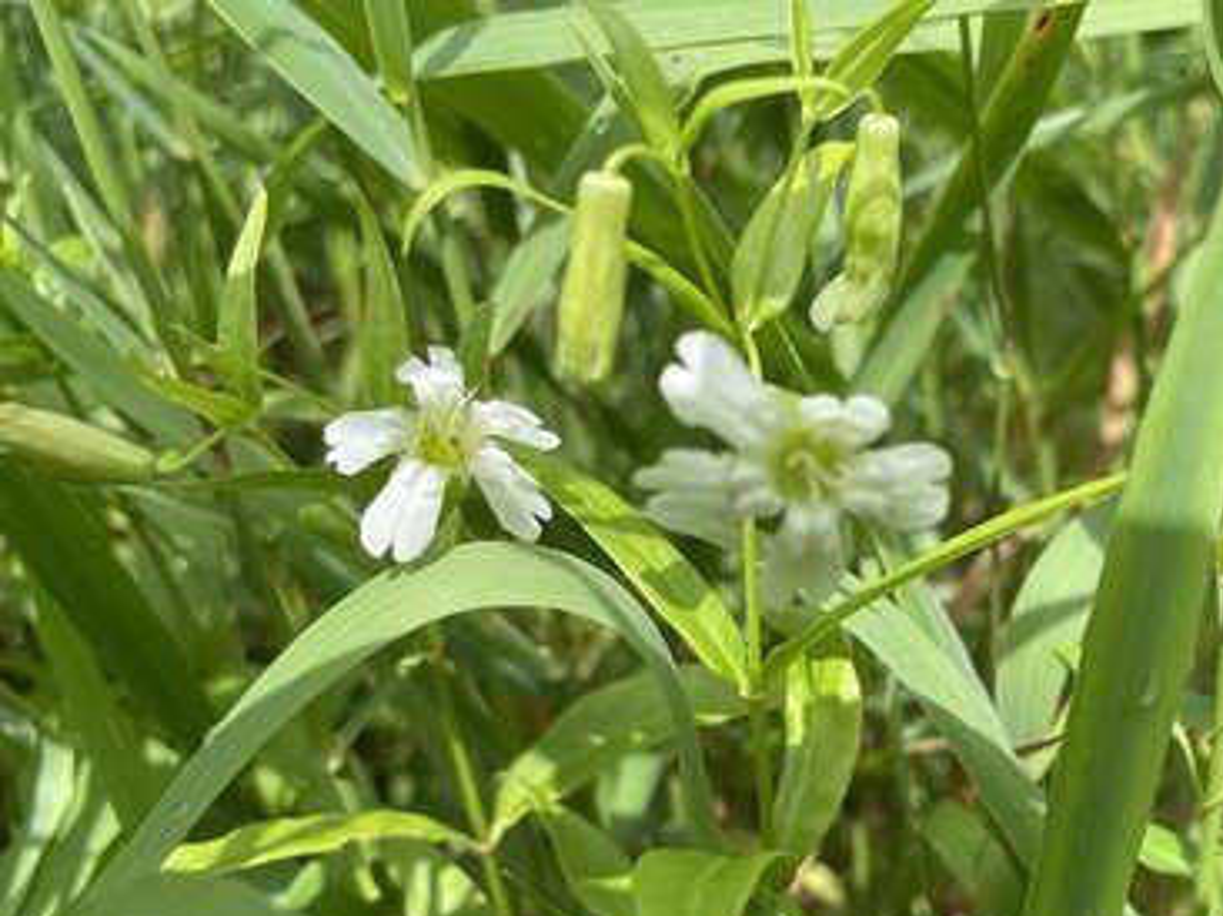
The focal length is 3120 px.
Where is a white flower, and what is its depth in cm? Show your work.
Position in the image: (786, 469)
Edge pixels: (663, 396), (937, 523)
Span in the image = sqrt((937 - 663)**2 + (523 - 396)**2) = 302 px
True span ~ 2.3 cm
Distance from the camera = focal length * true span / span in the image = 3120 * 2.3 / 302 = 23.8 cm
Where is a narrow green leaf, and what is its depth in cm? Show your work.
Position in the image: (365, 640)
Edge pixels: (98, 887), (606, 580)
Span in the image = sqrt((606 - 98)**2 + (887 - 580)**2) = 594 px
True span ~ 4.7 cm
Distance from the camera = focal length * true span / span in the image = 3120 * 4.7 / 594 = 24.7 cm
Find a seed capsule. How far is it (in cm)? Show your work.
Position in the image: (867, 229)
Edge pixels: (850, 322), (890, 118)
Span in the image = sqrt((890 - 850)**2 + (322 - 118)**2) = 208 px
True span ~ 1.7 cm
Distance from the camera = focal length * true span / span in the image = 3120 * 1.7 / 208 = 25.5 cm
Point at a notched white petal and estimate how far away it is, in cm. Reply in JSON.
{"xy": [716, 392], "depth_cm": 23.1}
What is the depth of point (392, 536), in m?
0.260
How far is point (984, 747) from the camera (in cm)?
27.6
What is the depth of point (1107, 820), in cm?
22.3
